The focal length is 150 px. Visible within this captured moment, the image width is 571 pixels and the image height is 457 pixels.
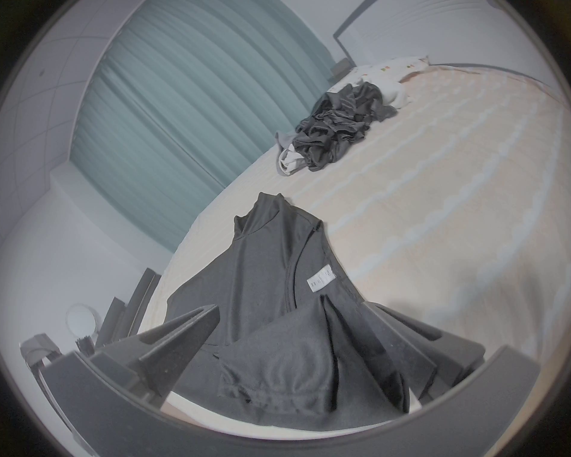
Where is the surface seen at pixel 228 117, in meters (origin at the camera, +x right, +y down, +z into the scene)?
(-0.551, -1.058, 1.240)

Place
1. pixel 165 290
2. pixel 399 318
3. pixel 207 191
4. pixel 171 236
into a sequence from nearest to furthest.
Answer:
pixel 399 318 < pixel 165 290 < pixel 207 191 < pixel 171 236

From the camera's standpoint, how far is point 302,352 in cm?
12.0

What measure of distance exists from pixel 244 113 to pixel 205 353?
167.6 centimetres

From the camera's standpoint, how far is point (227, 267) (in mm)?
334

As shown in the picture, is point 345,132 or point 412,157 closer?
point 412,157

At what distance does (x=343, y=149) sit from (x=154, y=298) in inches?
47.23

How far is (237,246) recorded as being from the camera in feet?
1.163

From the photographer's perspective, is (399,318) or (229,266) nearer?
(399,318)

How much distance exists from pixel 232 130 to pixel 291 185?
1.361m

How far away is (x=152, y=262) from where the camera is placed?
1.884 m

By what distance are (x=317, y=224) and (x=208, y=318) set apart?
18.2cm

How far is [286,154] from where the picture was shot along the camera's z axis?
0.439 m

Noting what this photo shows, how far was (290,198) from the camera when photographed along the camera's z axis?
1.153 ft

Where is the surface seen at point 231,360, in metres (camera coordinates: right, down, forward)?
(-0.069, 0.169, 0.154)

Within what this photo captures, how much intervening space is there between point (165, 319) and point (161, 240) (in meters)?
2.331

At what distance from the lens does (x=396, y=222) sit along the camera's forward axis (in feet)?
0.497

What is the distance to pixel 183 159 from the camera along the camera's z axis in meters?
1.425

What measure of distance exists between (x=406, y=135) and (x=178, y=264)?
1055 millimetres

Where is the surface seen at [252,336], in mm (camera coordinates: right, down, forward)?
(-43, 138, 170)

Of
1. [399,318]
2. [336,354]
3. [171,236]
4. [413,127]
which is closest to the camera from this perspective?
[399,318]

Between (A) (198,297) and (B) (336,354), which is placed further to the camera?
(A) (198,297)

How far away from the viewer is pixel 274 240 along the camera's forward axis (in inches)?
10.95
